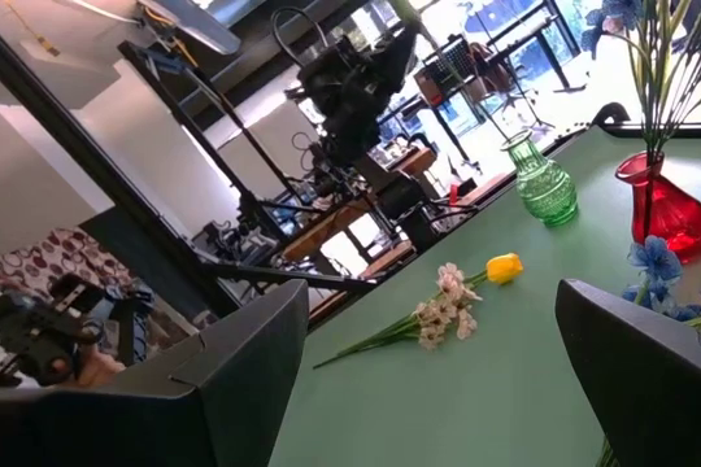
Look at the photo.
Q: The yellow bud left of the gripper? Format: JSON
A: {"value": false}
Q: The red vase closer than 28 inches to the fingertips? Format: JSON
A: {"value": true}
